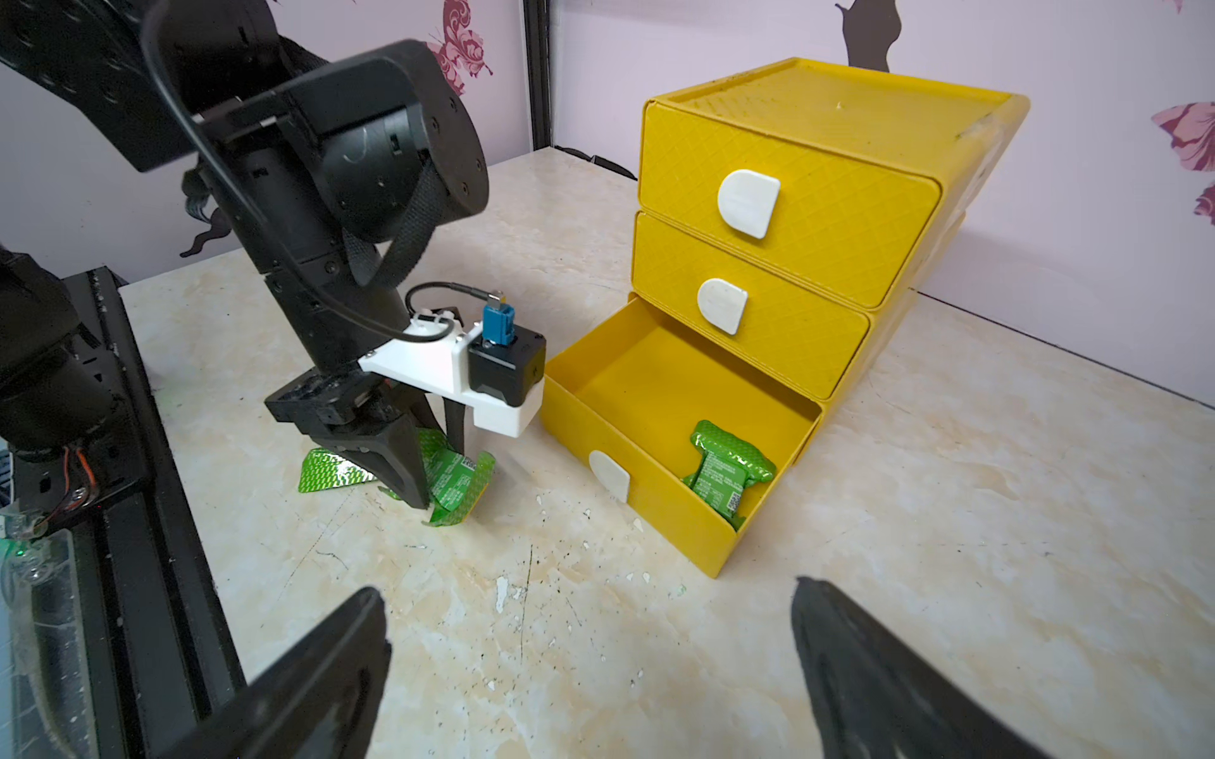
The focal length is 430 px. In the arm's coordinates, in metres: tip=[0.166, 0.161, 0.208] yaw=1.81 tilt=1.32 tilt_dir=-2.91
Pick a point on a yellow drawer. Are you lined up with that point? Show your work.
Yellow drawer: pixel (643, 377)
Spot straight below the gripper: below the image
Error right in the image ≈ 0.050 m
Error up in the image ≈ 0.275 m
Image right, in the arm's axes = (cos(yaw), sin(yaw)) = (cos(1.81), sin(1.81)) = (-0.237, 0.972)
Image up, in the arm's axes = (-sin(yaw), cos(yaw)) = (-0.972, -0.237)
Move = error right * image right + error up * image up = 0.050 * (-0.237, 0.972) + 0.275 * (-0.972, -0.237) = (-0.279, -0.017) m
Target = tip + move = (0.166, 0.161) + (-0.279, -0.017) = (-0.113, 0.144) m
Distance to move = sqrt((-0.279)^2 + (-0.017)^2) = 0.280 m
Lined up (within 0.02 m)? 0.280 >= 0.02, so no
